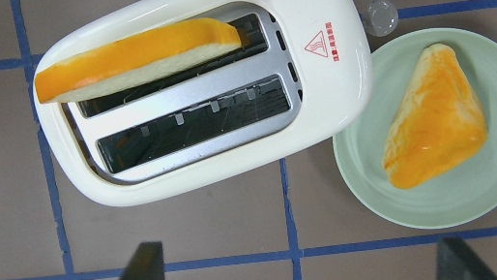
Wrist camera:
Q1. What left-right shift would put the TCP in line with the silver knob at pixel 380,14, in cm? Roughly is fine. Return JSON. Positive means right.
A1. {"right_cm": 7}

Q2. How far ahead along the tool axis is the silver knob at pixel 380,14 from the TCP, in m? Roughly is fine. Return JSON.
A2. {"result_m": 0.15}

